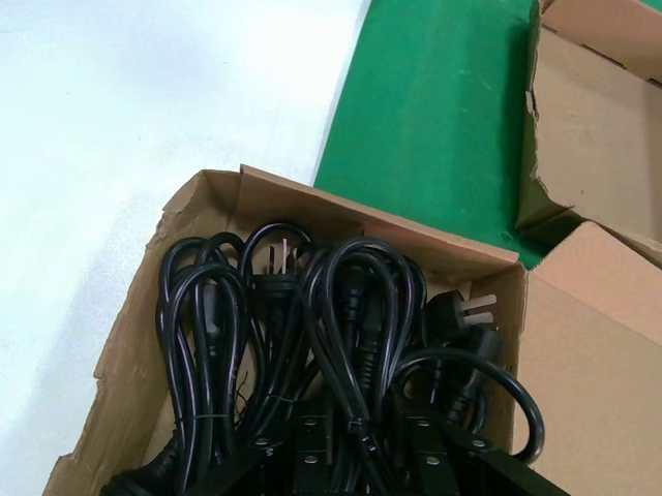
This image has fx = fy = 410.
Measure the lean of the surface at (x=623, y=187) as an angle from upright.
89 degrees
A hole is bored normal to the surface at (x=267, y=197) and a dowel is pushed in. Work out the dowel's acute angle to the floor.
6 degrees
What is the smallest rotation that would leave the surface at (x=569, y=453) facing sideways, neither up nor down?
76 degrees
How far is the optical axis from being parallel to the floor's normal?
23 degrees
